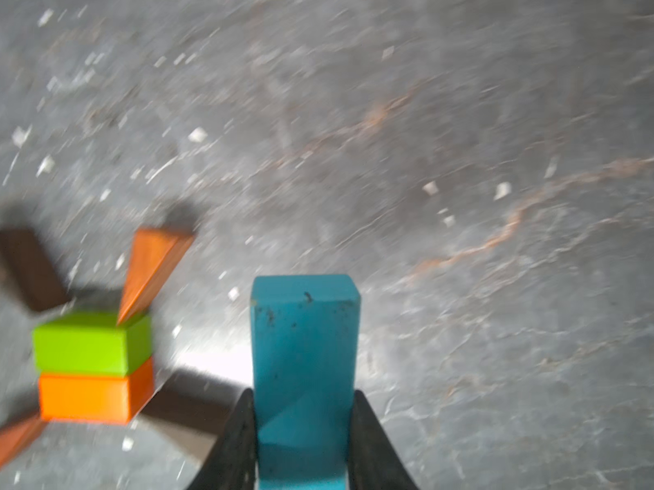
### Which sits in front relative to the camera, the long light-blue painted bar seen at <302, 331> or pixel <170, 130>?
The long light-blue painted bar seen at <302, 331>.

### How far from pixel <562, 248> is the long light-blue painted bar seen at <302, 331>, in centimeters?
20.7 cm.

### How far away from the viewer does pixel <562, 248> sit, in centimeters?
19.7 cm.

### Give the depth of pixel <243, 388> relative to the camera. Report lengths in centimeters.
20.0 cm.

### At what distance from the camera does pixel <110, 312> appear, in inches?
7.4 in.

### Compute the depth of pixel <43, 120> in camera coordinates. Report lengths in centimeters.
17.3 cm.

